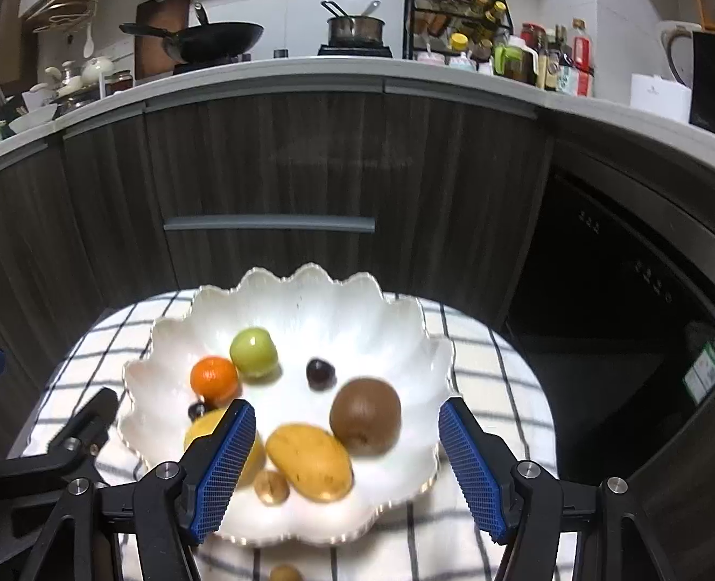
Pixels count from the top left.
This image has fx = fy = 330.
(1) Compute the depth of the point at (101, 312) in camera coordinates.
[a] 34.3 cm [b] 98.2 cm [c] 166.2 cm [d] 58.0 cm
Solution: b
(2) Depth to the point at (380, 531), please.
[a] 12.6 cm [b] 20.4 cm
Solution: b
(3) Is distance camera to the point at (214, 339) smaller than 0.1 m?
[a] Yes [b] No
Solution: b
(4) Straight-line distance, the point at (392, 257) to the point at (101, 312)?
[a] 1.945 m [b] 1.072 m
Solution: b
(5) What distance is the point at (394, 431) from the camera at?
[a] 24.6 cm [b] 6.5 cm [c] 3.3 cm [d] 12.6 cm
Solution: a
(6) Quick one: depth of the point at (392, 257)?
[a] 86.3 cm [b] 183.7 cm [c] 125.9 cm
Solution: a
